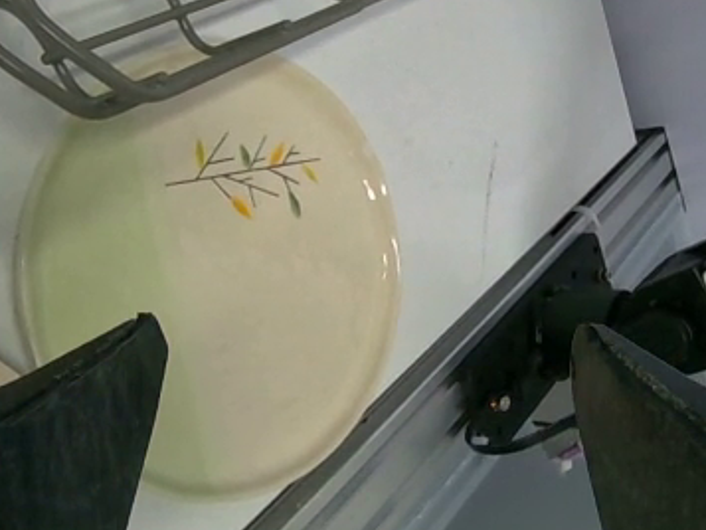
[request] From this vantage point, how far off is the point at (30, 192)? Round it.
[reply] The depth is 30 centimeters.
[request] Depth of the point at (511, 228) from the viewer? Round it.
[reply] Somewhere near 55 centimeters.
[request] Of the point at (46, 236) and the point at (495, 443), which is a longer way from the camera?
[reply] The point at (495, 443), by depth.
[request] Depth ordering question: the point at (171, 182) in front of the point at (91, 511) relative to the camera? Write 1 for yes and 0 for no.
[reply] 0
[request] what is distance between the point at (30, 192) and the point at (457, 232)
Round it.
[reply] approx 28 centimeters
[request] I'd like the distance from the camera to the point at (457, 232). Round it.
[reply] Maybe 50 centimeters.
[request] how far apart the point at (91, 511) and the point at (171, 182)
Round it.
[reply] Approximately 24 centimeters.
